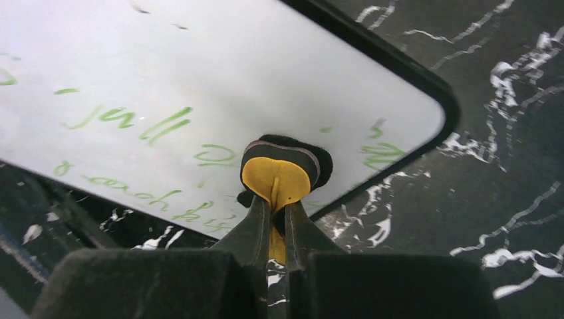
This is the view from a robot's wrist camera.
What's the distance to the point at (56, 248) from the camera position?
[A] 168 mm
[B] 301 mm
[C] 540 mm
B
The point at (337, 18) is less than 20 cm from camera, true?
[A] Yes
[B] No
A
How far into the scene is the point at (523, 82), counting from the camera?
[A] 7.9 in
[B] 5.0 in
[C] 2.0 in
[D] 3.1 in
A
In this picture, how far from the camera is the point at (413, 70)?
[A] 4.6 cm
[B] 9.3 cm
B
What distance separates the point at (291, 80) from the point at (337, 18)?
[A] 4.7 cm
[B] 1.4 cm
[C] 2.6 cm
C
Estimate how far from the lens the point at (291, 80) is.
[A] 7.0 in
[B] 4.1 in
B
